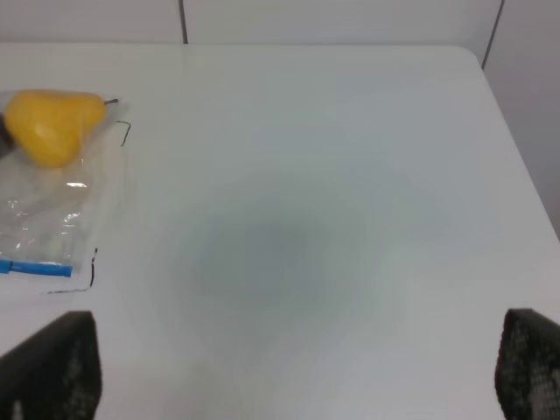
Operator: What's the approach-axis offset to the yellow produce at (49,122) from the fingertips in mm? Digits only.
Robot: 386
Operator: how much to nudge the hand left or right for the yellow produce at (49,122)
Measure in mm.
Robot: 213 left
